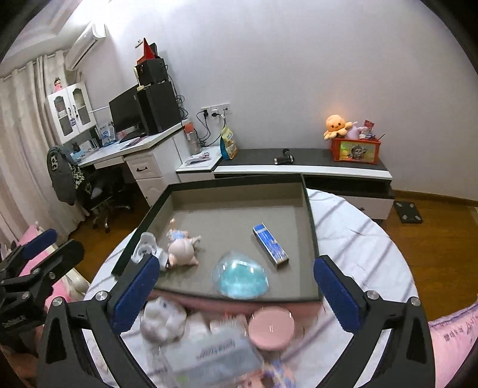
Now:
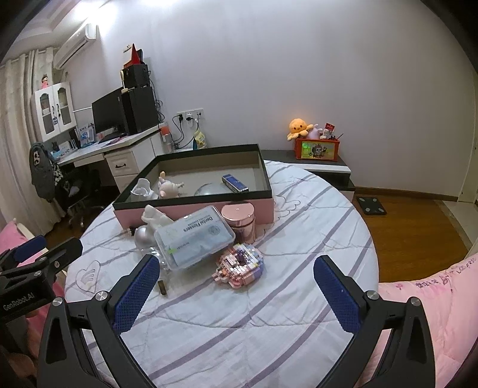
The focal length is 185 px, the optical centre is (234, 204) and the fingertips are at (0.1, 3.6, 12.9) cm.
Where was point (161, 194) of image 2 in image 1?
[170, 258]
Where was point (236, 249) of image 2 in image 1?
[263, 371]
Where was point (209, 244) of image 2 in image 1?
[230, 369]
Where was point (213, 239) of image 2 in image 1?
[235, 368]
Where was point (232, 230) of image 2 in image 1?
[261, 355]
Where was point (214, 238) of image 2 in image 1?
[236, 366]
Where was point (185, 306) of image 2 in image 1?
out of view
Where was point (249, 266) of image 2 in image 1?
out of view
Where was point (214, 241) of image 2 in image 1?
[236, 368]
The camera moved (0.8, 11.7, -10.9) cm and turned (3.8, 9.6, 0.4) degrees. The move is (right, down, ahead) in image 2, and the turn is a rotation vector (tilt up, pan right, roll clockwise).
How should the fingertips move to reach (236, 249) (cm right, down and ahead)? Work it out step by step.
Same point in image 1: (263, 371)
Lens distortion: too large to triangulate
Estimated depth ≈ 22.5 cm
Right of the camera = (x − centre x) × depth ÷ focal length = (236 − 234) × 22.5 ÷ 185 = 0.2 cm
Down from the camera = (y − centre y) × depth ÷ focal length = (249 − 204) × 22.5 ÷ 185 = 5.5 cm
Offset = (right, down, depth) − fingertips = (0.2, 5.5, 22.5) − (0.1, 3.6, 12.9) = (0.1, 1.9, 9.6) cm
Between the fingers? no
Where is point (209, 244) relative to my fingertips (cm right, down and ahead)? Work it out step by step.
Same point in image 1: (230, 369)
Lens distortion: too large to triangulate
Estimated depth ≈ 21.2 cm
Right of the camera = (x − centre x) × depth ÷ focal length = (209 − 234) × 21.2 ÷ 185 = -2.9 cm
Down from the camera = (y − centre y) × depth ÷ focal length = (244 − 204) × 21.2 ÷ 185 = 4.6 cm
Offset = (right, down, depth) − fingertips = (-2.9, 4.6, 21.2) − (0.1, 3.6, 12.9) = (-3.0, 1.0, 8.3) cm
Between the fingers? no
